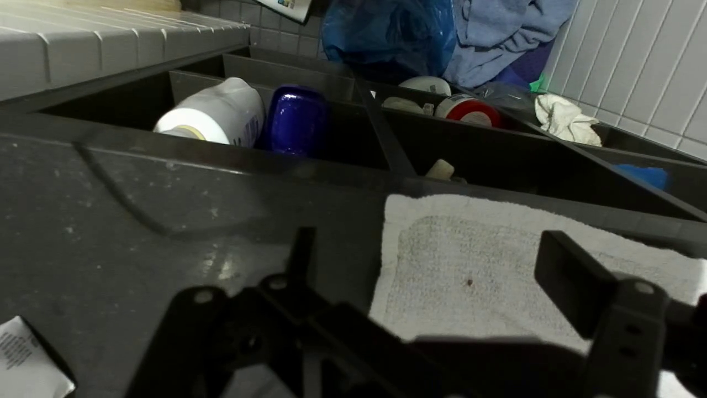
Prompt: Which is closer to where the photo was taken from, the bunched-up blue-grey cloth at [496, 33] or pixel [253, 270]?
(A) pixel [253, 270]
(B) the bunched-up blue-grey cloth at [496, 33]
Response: (A)

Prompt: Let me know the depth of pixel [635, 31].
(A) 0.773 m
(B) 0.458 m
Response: (A)

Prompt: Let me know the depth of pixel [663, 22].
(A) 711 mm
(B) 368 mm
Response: (A)

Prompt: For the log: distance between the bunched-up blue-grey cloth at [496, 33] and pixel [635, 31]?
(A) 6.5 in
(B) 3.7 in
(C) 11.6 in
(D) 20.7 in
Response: (C)

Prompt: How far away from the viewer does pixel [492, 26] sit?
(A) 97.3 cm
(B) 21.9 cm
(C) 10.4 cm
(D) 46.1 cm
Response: (A)

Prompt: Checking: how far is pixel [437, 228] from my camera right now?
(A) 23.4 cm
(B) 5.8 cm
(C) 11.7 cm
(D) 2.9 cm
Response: (A)

